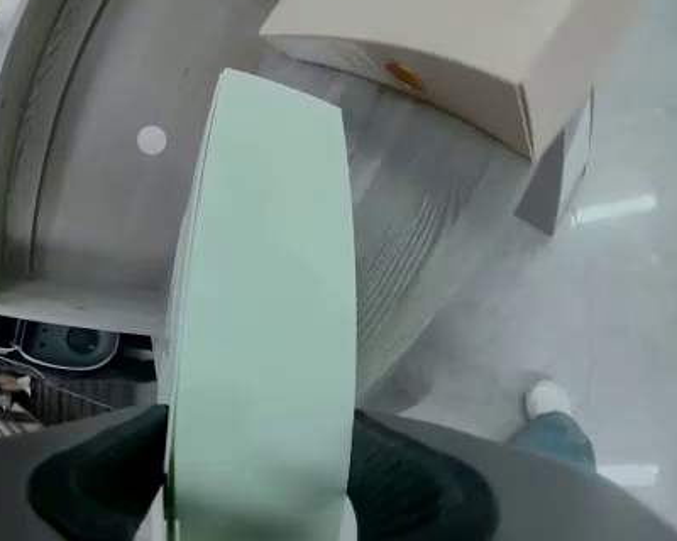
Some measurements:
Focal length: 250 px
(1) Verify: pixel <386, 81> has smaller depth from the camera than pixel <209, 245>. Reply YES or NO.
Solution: NO
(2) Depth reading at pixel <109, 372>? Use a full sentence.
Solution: The scene depth at pixel <109, 372> is 81.3 cm.
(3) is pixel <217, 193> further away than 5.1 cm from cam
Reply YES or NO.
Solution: YES
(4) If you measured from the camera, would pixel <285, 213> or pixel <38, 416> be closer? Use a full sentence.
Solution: Looking at pixel <285, 213> and pixel <38, 416>, what sits nearer the lens is pixel <285, 213>.
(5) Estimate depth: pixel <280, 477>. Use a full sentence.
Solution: Pixel <280, 477> lies at roughly 5.7 cm from the camera.
